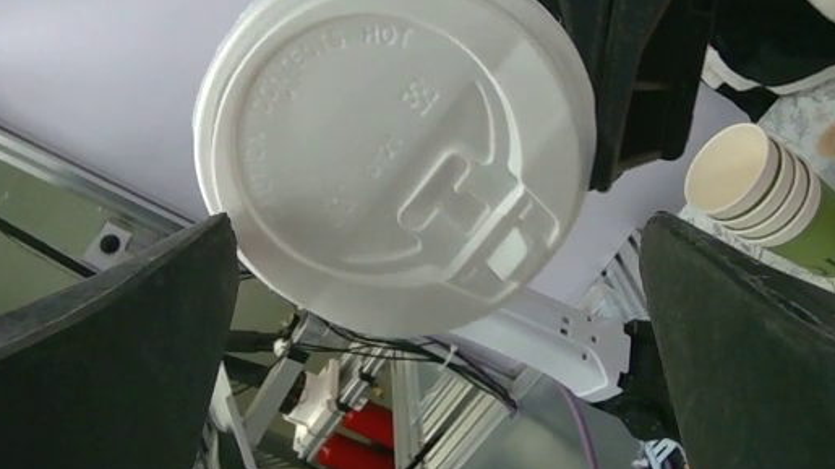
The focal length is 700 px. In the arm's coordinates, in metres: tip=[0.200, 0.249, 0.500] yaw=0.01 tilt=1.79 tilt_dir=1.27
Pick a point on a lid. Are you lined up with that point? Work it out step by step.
Lid: pixel (394, 109)
Spot straight below the gripper: (461, 233)
Offset right in the image ≈ 0.012 m (measured parallel to the ground, though from here the point appears left of the landing spot)
Offset up in the image ≈ 0.010 m
Image right, in the arm's axes = (cos(yaw), sin(yaw)) = (cos(0.01), sin(0.01)) = (1.000, 0.010)
Image up, in the arm's axes = (-sin(yaw), cos(yaw)) = (-0.010, 1.000)
Move = offset right × image right + offset up × image up = 0.012 × (1.000, 0.010) + 0.010 × (-0.010, 1.000) = (0.012, 0.010) m
Goal = tip + move = (0.200, 0.249) + (0.012, 0.010) = (0.212, 0.259) m
Length of the move = √(0.012² + 0.010²) = 0.016 m
Lined up (within 0.02 m)? 0.016 < 0.02, so yes
